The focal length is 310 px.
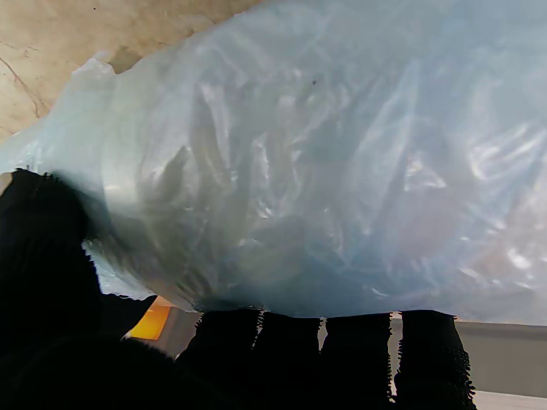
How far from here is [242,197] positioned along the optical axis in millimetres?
79

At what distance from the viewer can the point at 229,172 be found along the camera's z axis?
0.259 ft

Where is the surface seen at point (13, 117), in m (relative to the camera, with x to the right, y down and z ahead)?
(-0.141, -0.048, 0.172)

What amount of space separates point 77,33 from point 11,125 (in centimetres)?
9.3

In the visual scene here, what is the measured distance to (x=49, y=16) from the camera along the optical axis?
12.0cm

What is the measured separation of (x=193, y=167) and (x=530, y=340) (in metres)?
0.481

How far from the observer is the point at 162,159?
0.264 feet

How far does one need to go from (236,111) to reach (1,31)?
12.2 centimetres

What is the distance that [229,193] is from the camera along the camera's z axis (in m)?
0.080

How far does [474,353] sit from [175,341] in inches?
17.96

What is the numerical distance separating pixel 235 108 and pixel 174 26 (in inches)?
2.47

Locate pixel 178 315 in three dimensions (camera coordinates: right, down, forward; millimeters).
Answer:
(-174, 203, 566)

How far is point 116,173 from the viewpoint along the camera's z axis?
86 millimetres

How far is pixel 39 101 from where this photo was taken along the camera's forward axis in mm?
159

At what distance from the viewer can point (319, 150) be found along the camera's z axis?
73mm

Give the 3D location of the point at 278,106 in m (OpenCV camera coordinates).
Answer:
(0.001, -0.023, 0.075)

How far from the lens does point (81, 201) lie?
0.091 metres

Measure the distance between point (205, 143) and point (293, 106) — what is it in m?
0.024
